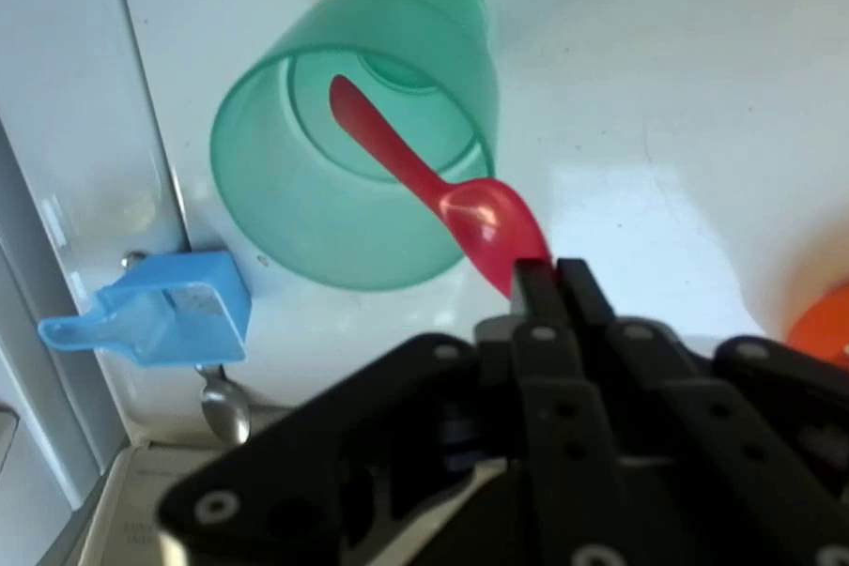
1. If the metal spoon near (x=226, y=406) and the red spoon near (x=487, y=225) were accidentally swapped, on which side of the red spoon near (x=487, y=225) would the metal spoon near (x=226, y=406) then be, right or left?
right
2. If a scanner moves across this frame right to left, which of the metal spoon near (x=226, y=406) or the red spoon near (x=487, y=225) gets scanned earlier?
the red spoon
